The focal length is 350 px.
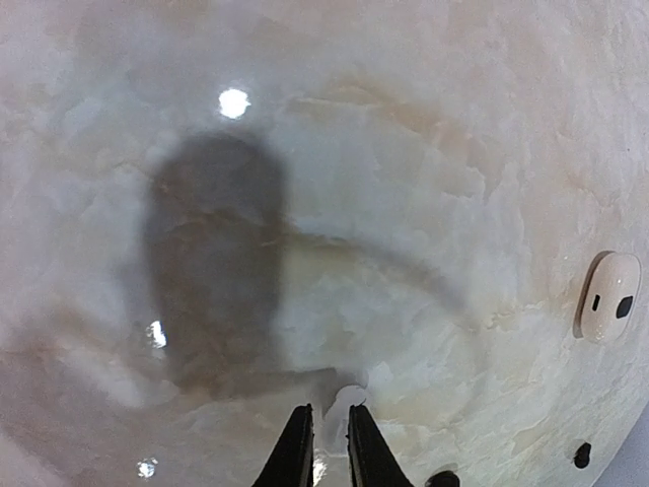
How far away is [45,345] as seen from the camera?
8.6 centimetres

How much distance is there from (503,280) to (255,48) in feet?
0.412

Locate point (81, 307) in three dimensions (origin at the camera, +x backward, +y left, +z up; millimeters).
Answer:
(-88, 76, -21)

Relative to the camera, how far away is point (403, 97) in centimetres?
10.1

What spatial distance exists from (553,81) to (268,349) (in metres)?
0.157

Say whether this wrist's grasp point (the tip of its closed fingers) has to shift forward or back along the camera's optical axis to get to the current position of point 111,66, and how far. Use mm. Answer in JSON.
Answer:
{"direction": "back", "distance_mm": 18}

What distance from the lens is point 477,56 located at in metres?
0.104

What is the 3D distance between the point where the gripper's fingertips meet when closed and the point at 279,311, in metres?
0.037

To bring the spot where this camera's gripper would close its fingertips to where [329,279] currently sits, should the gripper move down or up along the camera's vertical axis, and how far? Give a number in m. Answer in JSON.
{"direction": "up", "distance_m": 0.041}

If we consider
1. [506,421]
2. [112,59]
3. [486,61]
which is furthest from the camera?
[506,421]

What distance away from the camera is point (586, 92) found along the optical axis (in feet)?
0.407

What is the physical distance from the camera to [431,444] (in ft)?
0.477

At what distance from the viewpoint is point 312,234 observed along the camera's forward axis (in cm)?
10.3

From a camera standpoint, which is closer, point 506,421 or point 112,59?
point 112,59

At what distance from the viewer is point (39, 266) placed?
8.1 cm

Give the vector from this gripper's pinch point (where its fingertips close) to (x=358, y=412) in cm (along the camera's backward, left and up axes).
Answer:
(0.8, -0.7, 0.7)

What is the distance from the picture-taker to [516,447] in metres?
0.177

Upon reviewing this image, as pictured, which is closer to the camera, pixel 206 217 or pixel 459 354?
pixel 206 217

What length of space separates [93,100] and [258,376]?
0.329ft

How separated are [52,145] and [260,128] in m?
0.062

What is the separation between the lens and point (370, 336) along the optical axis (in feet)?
0.387

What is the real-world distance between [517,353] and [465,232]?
0.078m

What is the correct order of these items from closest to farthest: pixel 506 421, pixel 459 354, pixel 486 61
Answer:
1. pixel 486 61
2. pixel 459 354
3. pixel 506 421

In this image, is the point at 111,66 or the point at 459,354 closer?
the point at 111,66

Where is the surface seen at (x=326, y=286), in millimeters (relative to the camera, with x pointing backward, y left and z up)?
(-108, 0, -14)

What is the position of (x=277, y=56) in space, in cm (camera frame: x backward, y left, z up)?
(-8.8, 1.4, 5.2)

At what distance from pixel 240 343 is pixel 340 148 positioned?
0.068 m
